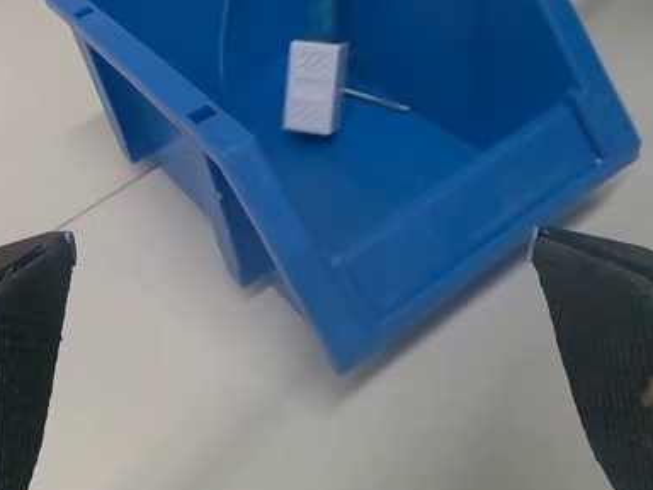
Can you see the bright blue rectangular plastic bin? yes
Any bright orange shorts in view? no
